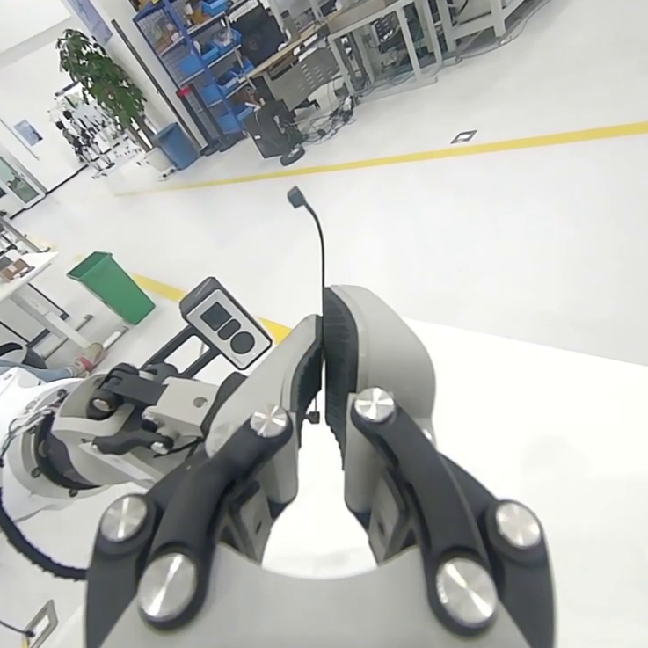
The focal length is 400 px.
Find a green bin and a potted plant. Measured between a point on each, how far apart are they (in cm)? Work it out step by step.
Green bin: pixel (97, 272), depth ≈ 234.7 cm
Potted plant: pixel (85, 61), depth ≈ 440.3 cm
Gap in the image plane ≈ 287.4 cm
Depth gap = 440.3 - 234.7 = 205.6 cm
Total distance = √(gap in the image plane² + depth gap²) = √(287.4² + 205.6²) = 353.4 cm
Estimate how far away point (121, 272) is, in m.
2.42
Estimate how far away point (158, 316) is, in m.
2.53
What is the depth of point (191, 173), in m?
4.78
